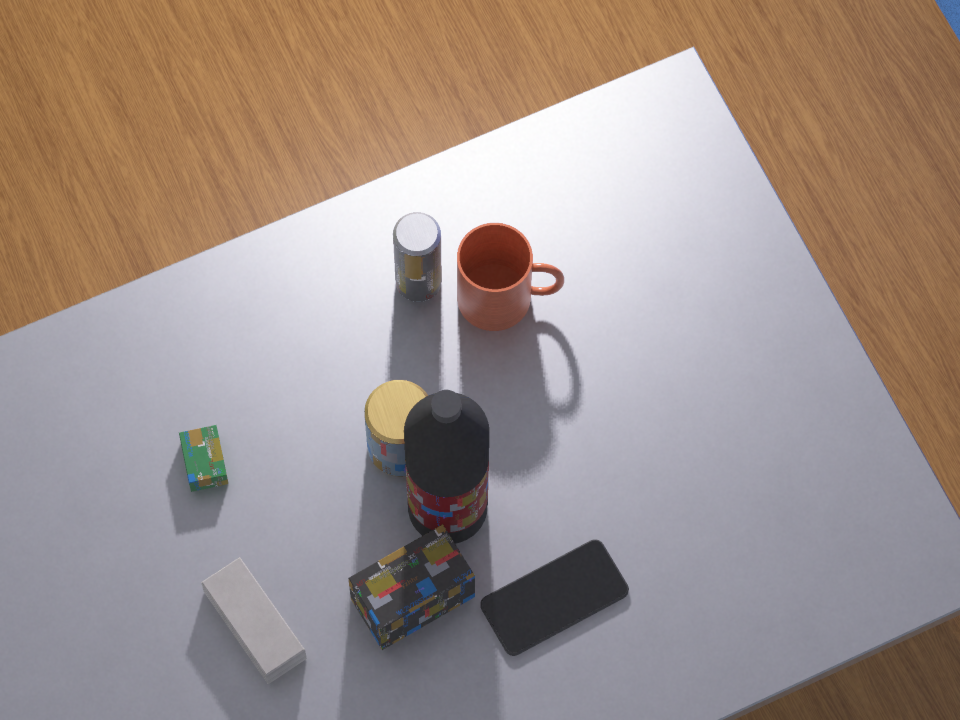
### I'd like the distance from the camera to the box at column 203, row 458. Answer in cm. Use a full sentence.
Measured from the camera, the box at column 203, row 458 is 303 cm away.

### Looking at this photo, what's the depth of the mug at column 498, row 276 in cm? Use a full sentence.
Along the camera's viewing axis, the mug at column 498, row 276 is 315 cm out.

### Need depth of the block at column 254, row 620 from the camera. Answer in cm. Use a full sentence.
The depth of the block at column 254, row 620 is 296 cm.

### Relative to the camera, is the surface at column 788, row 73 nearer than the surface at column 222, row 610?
No.

